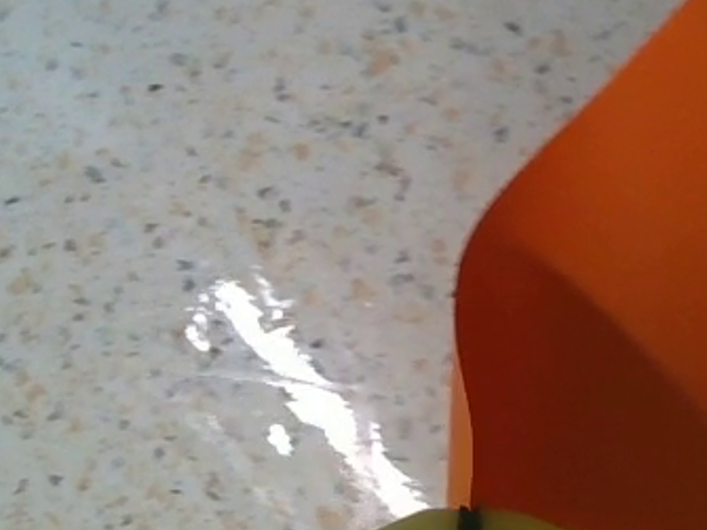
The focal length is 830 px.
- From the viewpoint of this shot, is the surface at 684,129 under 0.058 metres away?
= No.
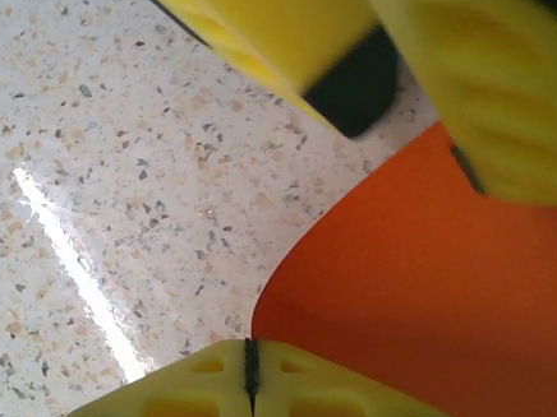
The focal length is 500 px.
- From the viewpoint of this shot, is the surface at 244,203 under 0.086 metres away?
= No.
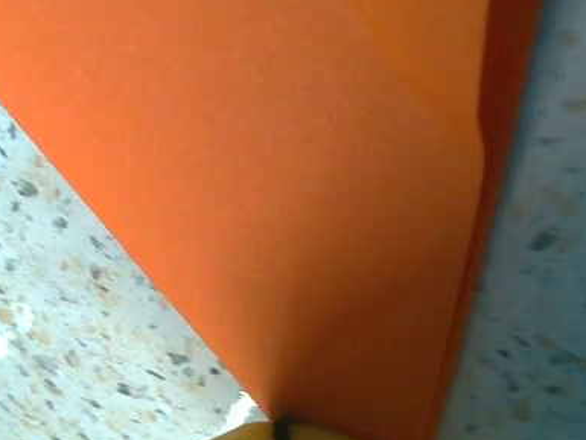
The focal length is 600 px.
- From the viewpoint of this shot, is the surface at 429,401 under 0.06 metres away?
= No.
